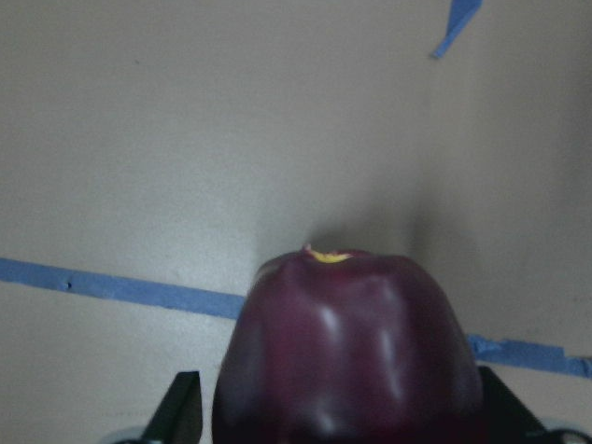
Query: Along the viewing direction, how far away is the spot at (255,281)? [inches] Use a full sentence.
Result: The spot at (255,281) has a depth from the camera of 6.0 inches.
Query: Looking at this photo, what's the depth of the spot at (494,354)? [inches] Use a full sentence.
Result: The scene depth at the spot at (494,354) is 6.2 inches.
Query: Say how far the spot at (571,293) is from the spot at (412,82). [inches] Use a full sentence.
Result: The distance of the spot at (571,293) from the spot at (412,82) is about 3.6 inches.
